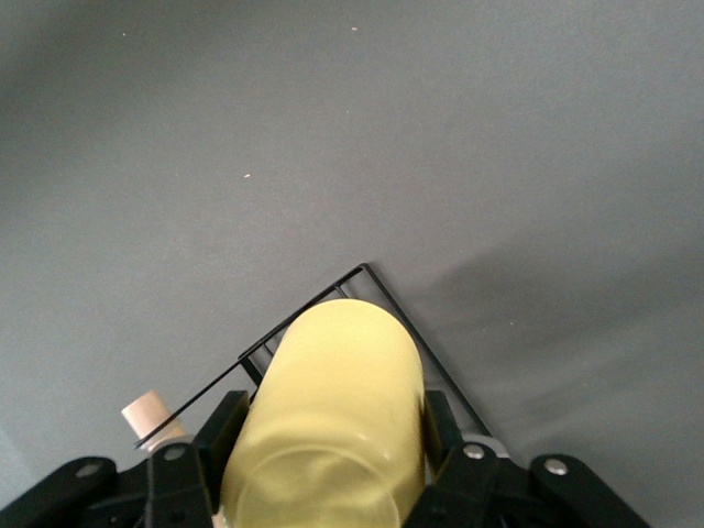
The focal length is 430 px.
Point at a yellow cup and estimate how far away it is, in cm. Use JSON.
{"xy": [326, 455], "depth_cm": 11.4}
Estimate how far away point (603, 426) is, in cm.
30.0
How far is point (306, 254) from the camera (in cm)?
32.7
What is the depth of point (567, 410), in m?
0.304
